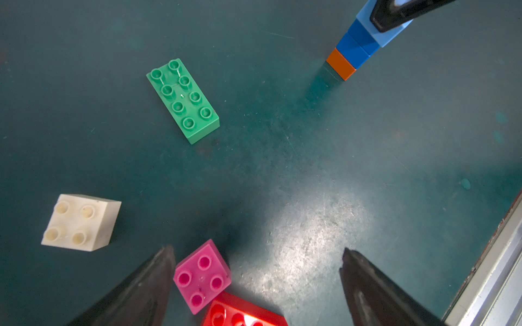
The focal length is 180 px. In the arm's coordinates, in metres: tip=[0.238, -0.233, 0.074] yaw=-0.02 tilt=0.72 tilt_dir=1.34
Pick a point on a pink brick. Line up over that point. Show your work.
Pink brick: pixel (202, 274)
Going straight down, the gripper lands at: (246, 239)
Offset right in the picture ~ -0.033 m
Offset up in the picture ~ -0.018 m
Picture right, in the arm's axes = (cos(yaw), sin(yaw)) = (cos(-0.02), sin(-0.02)) = (1.000, -0.020)
Picture up, in the arm's axes = (-sin(yaw), cos(yaw)) = (0.020, 1.000)
Move = offset right * picture right + offset up * picture up = -0.033 * (1.000, -0.020) + (-0.018) * (0.020, 1.000) = (-0.033, -0.017) m
New position = tip + move = (0.238, -0.233) + (-0.033, -0.017) = (0.205, -0.250) m
Distance to move = sqrt((-0.033)**2 + (-0.017)**2) = 0.037 m
Lined up before moving (within 0.02 m)? 0.037 >= 0.02, so no
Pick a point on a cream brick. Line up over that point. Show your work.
Cream brick: pixel (80, 222)
Going straight down, the gripper lands at: (246, 239)
Offset right in the picture ~ -0.115 m
Offset up in the picture ~ 0.016 m
Picture right, in the arm's axes = (cos(yaw), sin(yaw)) = (cos(-0.02), sin(-0.02)) = (1.000, -0.020)
Picture up, in the arm's axes = (-sin(yaw), cos(yaw)) = (0.020, 1.000)
Move = offset right * picture right + offset up * picture up = -0.115 * (1.000, -0.020) + 0.016 * (0.020, 1.000) = (-0.115, 0.018) m
New position = tip + move = (0.238, -0.233) + (-0.115, 0.018) = (0.123, -0.215) m
Distance to move = sqrt((-0.115)**2 + 0.018**2) = 0.116 m
Lined up before moving (within 0.02 m)? 0.116 >= 0.02, so no
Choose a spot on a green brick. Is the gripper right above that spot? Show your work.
Green brick: pixel (182, 99)
Going straight down, the gripper lands at: (246, 239)
Offset right in the picture ~ -0.057 m
Offset up in the picture ~ 0.108 m
Picture right, in the arm's axes = (cos(yaw), sin(yaw)) = (cos(-0.02), sin(-0.02)) = (1.000, -0.020)
Picture up, in the arm's axes = (-sin(yaw), cos(yaw)) = (0.020, 1.000)
Move = offset right * picture right + offset up * picture up = -0.057 * (1.000, -0.020) + 0.108 * (0.020, 1.000) = (-0.055, 0.109) m
New position = tip + move = (0.238, -0.233) + (-0.055, 0.109) = (0.183, -0.124) m
Distance to move = sqrt((-0.055)**2 + 0.109**2) = 0.122 m
Lined up (within 0.02 m)? 0.122 >= 0.02, so no
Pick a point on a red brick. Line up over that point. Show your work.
Red brick: pixel (242, 313)
Going straight down, the gripper lands at: (246, 239)
Offset right in the picture ~ -0.004 m
Offset up in the picture ~ -0.044 m
Picture right, in the arm's axes = (cos(yaw), sin(yaw)) = (cos(-0.02), sin(-0.02)) = (1.000, -0.020)
Picture up, in the arm's axes = (-sin(yaw), cos(yaw)) = (0.020, 1.000)
Move = offset right * picture right + offset up * picture up = -0.004 * (1.000, -0.020) + (-0.044) * (0.020, 1.000) = (-0.005, -0.044) m
New position = tip + move = (0.238, -0.233) + (-0.005, -0.044) = (0.233, -0.277) m
Distance to move = sqrt((-0.005)**2 + (-0.044)**2) = 0.044 m
Lined up before moving (within 0.02 m)? 0.044 >= 0.02, so no
